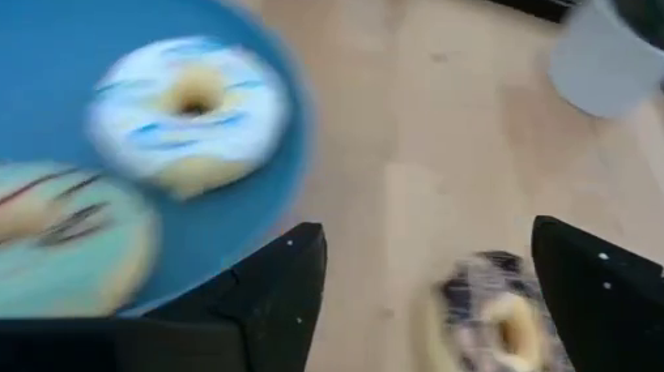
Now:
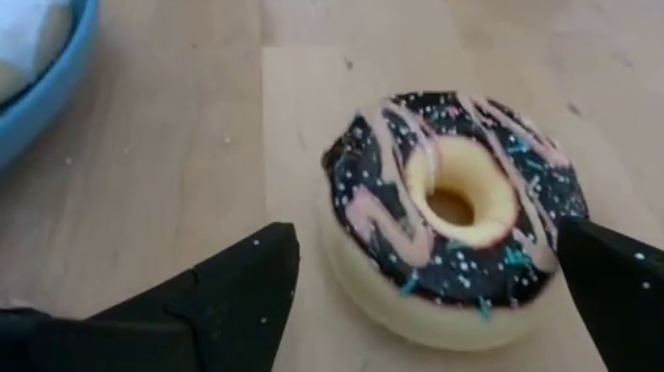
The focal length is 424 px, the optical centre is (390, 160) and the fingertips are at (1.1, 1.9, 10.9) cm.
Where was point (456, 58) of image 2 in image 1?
[511, 205]
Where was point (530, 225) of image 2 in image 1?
[551, 369]
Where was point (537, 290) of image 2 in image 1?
out of view
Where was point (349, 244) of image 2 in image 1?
[448, 357]
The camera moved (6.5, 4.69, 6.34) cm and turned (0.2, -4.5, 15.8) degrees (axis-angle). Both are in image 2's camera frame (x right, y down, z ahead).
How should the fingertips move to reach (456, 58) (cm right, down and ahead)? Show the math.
In image 1: (511, 205)
Lens distortion: small
Without the rotation = (511, 205) rotated by (-0.2, 4.5, -15.8) degrees = (556, 167)
Disparity in y = 167 - 58 = 109 px
Pixels from centre = 167 - 160 = 7 px
Depth = (focal length · move down - pixels from centre · move ahead) / disparity = (424 · 4.69 - 7 · 6.34) / 109 = (1988.56 - 44.38) / 109 = 1944.18 / 109 = 17.8 cm
Right of the camera = (x - centre x) · depth / focal length = (456 - 390) · 17.8 / 424 = 2.8 cm
Down from the camera = (y - centre y) · depth / focal length = (58 - 160) · 17.8 / 424 = -4.3 cm
Offset = (right, down, depth) - fingertips = (2.8, -4.3, 17.8) - (1.1, 1.9, 10.9) = (1.7, -6.2, 6.9) cm
Is that point where the fingertips would close? no
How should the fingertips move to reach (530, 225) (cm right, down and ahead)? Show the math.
In image 1: (551, 369)
Lens distortion: small
Without the rotation = (551, 369) rotated by (-0.2, 4.5, -15.8) degrees = (644, 321)
Disparity in x = 644 - 530 = 114 px
Pixels from centre = 644 - 390 = 254 px
Depth = (focal length · move right - pixels from centre · move ahead) / disparity = (424 · 6.5 - 254 · 6.34) / 114 = (2756 - 1610.36) / 114 = 1145.64 / 114 = 10.0 cm
Right of the camera = (x - centre x) · depth / focal length = (530 - 390) · 10.0 / 424 = 3.3 cm
Down from the camera = (y - centre y) · depth / focal length = (225 - 160) · 10.0 / 424 = 1.5 cm
Offset = (right, down, depth) - fingertips = (3.3, 1.5, 10.0) - (1.1, 1.9, 10.9) = (2.2, -0.4, -0.9) cm
Is that point where the fingertips would close? maybe
